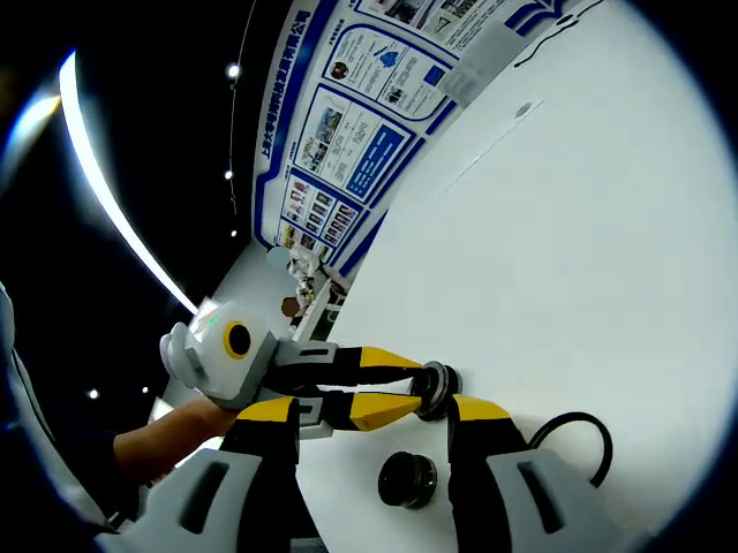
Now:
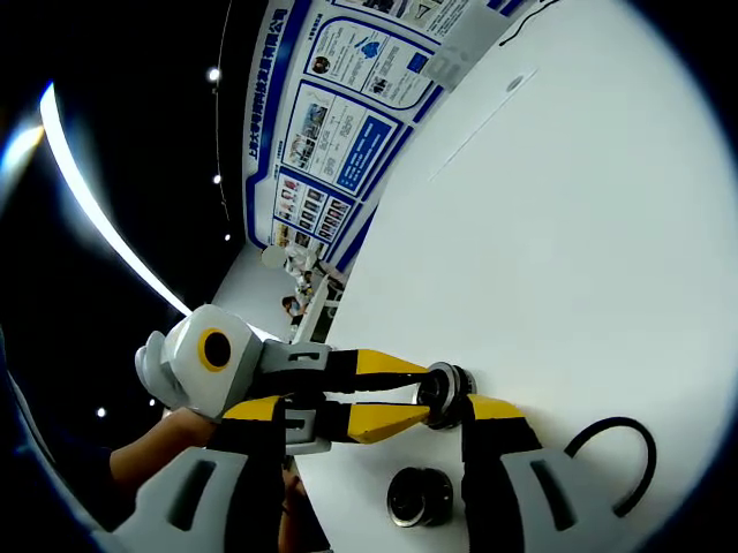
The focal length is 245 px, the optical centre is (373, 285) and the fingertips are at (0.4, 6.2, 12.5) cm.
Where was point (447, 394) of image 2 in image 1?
[437, 388]
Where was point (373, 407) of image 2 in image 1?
[372, 395]
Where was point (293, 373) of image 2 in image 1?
[304, 366]
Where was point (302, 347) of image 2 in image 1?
[312, 344]
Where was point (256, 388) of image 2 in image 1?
[270, 378]
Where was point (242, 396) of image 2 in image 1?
[257, 384]
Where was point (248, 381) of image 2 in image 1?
[263, 371]
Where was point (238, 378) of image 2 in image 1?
[254, 366]
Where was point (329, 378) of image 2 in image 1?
[336, 370]
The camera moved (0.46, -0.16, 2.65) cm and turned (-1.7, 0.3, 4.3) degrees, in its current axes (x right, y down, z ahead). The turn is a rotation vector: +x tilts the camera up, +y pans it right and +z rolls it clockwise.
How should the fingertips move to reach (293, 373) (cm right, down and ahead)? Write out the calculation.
Match in image 1: (304, 366)
Lens distortion: too large to triangulate
Depth by eye: about 15.7 cm
Right of the camera: about -5.6 cm
Down from the camera: about 6.2 cm
From the fingertips = (right, down, depth) - fingertips = (-5.6, 6.2, 15.7) - (0.4, 6.2, 12.5) = (-6.0, 0.0, 3.2) cm
If I closed now, would that point be between the fingertips? no
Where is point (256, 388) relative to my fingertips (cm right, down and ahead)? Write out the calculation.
Match in image 1: (270, 378)
Lens distortion: too large to triangulate
Depth by eye: about 15.6 cm
Right of the camera: about -8.8 cm
Down from the camera: about 7.7 cm
From the fingertips = (right, down, depth) - fingertips = (-8.8, 7.7, 15.6) - (0.4, 6.2, 12.5) = (-9.2, 1.5, 3.1) cm
If I closed now, would that point be between the fingertips? no
